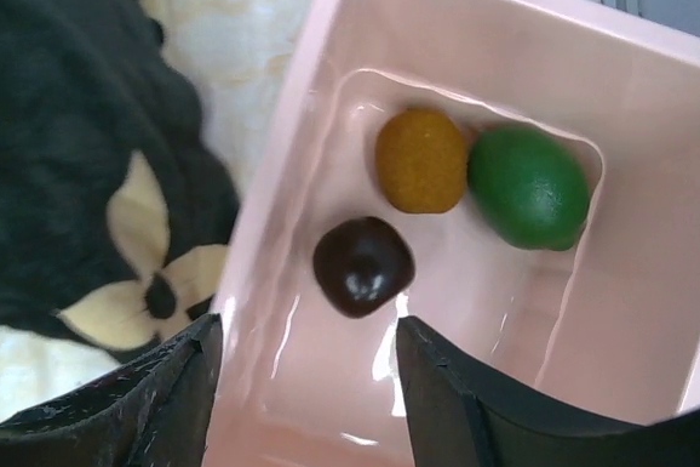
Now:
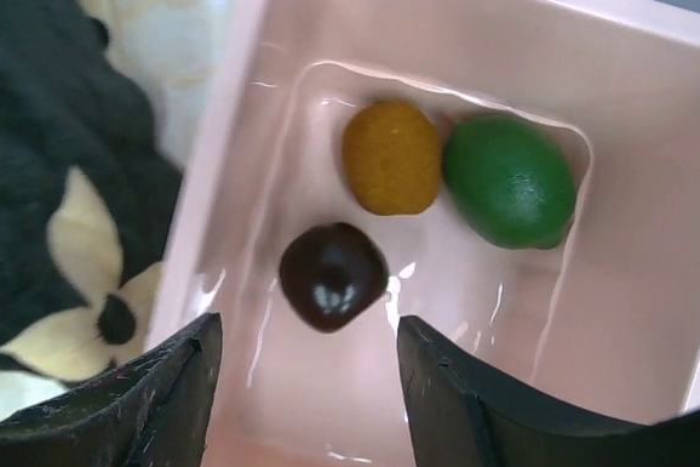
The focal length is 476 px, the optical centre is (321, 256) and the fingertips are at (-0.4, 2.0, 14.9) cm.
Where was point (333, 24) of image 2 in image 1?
[380, 36]
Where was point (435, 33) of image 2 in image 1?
[472, 47]
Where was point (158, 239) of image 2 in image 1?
[199, 225]
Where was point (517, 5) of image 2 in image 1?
[542, 23]
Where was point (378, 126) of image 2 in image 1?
[412, 131]
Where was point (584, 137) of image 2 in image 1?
[597, 150]
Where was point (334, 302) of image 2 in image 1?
[364, 290]
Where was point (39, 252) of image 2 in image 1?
[100, 226]
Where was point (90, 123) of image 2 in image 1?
[151, 112]
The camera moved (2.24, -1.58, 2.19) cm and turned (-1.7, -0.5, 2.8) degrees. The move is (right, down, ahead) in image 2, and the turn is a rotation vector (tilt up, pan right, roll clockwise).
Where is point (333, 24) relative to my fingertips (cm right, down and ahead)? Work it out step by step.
Same point in image 1: (380, 36)
Lens distortion: small
Without the rotation = (380, 36) rotated by (1.7, 0.5, -2.8) degrees = (374, 16)
Disparity in x = 374 - 333 = 41 px
Pixels from centre = 374 - 321 = 53 px
Depth = (focal length * move right - pixels from centre * move ahead) / disparity = (476 * 2.24 - 53 * 2.19) / 41 = (1066.24 - 116.07) / 41 = 950.17 / 41 = 23.2 cm
Right of the camera = (x - centre x) * depth / focal length = (333 - 321) * 23.2 / 476 = 0.6 cm
Down from the camera = (y - centre y) * depth / focal length = (24 - 256) * 23.2 / 476 = -11.3 cm
Offset = (right, down, depth) - fingertips = (0.6, -11.3, 23.2) - (-0.4, 2.0, 14.9) = (1.0, -13.3, 8.3) cm
Is that point where the fingertips would close? no
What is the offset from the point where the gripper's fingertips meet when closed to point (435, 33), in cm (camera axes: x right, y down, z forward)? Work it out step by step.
Same point in image 1: (472, 47)
Lens distortion: small
Without the rotation = (472, 47) rotated by (1.7, 0.5, -2.8) degrees = (468, 22)
Disparity in x = 468 - 435 = 33 px
Pixels from centre = 468 - 321 = 147 px
Depth = (focal length * move right - pixels from centre * move ahead) / disparity = (476 * 2.24 - 147 * 2.19) / 33 = (1066.24 - 321.93) / 33 = 744.31 / 33 = 22.6 cm
Right of the camera = (x - centre x) * depth / focal length = (435 - 321) * 22.6 / 476 = 5.4 cm
Down from the camera = (y - centre y) * depth / focal length = (33 - 256) * 22.6 / 476 = -10.6 cm
Offset = (right, down, depth) - fingertips = (5.4, -10.6, 22.6) - (-0.4, 2.0, 14.9) = (5.8, -12.6, 7.7) cm
Is that point where the fingertips would close? no
